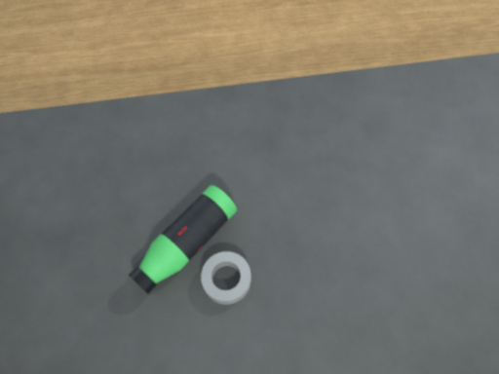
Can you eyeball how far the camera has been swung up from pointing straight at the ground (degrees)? about 27°
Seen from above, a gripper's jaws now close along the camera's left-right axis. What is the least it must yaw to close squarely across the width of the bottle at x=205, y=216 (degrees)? about 41°
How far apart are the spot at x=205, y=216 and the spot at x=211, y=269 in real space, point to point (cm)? about 6 cm
